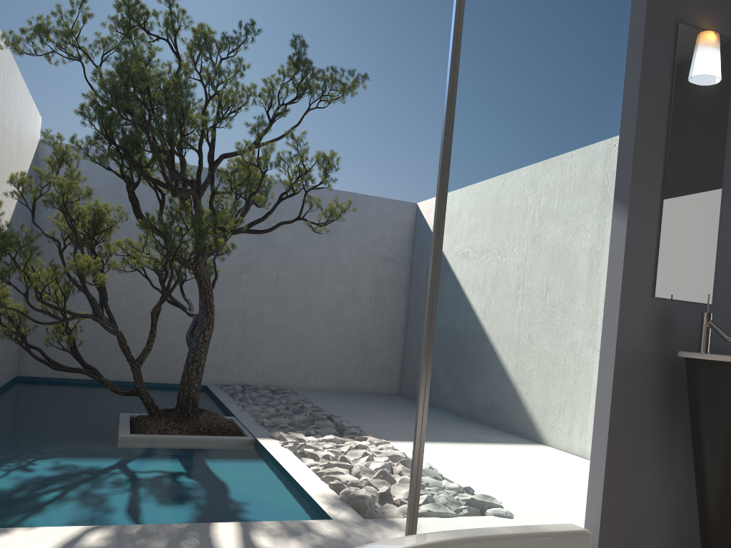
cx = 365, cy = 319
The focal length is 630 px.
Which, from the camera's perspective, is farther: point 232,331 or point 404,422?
point 232,331

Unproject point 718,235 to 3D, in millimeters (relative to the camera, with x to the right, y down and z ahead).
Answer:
(1698, -408, 3038)

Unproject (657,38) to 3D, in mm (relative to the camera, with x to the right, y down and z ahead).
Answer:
(1330, -1282, 2873)

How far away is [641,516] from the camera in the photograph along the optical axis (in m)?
2.92

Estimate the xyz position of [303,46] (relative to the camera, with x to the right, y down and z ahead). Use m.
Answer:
(-0.47, -2.07, 4.76)

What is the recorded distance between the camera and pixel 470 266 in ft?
8.84

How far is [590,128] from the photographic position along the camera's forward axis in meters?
2.90

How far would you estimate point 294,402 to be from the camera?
7064 millimetres

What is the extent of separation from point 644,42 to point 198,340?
12.2 ft

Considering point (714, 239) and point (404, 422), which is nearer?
point (714, 239)

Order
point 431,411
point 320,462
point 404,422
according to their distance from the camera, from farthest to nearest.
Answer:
point 404,422
point 320,462
point 431,411

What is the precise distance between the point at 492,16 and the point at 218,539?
2.52 metres

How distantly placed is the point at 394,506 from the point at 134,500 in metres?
1.35

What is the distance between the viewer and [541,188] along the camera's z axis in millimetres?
2811

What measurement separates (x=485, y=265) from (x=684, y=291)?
3.32 feet

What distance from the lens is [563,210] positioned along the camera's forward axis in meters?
2.86

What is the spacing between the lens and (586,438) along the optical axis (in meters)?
2.93

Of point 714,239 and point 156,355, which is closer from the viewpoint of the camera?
point 714,239

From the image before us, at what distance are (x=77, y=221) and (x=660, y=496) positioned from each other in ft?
14.3

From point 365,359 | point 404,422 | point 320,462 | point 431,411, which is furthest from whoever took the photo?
point 365,359

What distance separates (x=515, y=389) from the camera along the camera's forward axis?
9.16ft

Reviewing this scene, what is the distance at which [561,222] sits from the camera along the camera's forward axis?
112 inches

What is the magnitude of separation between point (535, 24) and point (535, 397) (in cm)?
165
